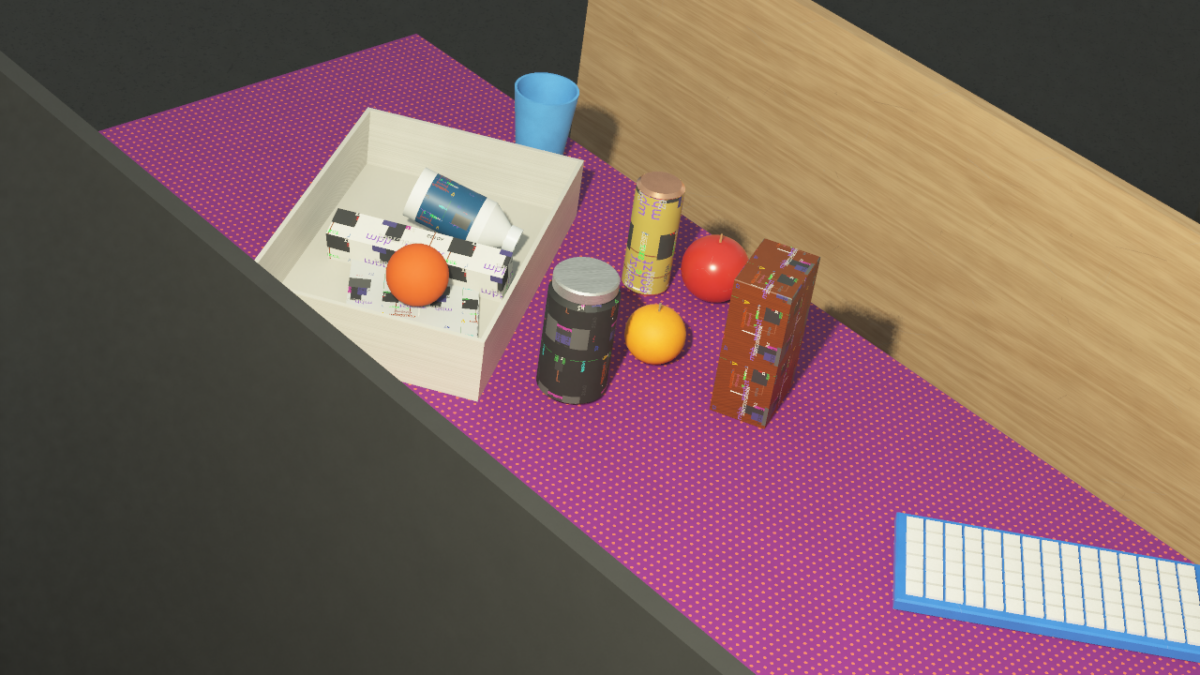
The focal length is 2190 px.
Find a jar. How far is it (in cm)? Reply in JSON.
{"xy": [578, 330], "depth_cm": 218.2}
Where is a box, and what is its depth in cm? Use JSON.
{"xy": [764, 333], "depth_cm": 218.8}
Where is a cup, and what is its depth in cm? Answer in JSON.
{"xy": [544, 111], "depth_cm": 253.1}
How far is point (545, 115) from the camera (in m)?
2.535
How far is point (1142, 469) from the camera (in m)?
2.591
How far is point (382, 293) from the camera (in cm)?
233.9
